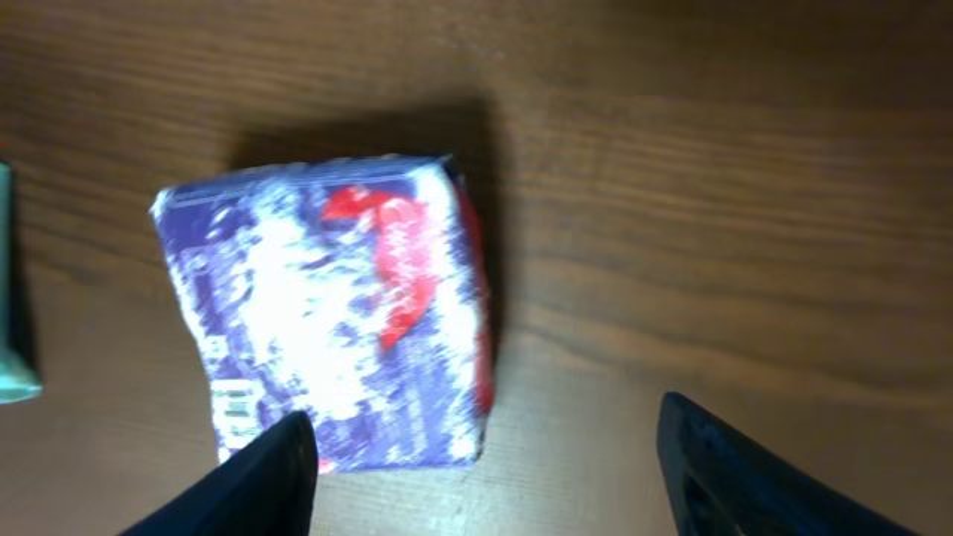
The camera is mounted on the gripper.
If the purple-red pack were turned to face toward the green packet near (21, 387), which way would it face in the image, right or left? Left
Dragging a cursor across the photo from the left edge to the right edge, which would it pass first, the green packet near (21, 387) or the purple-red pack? The green packet
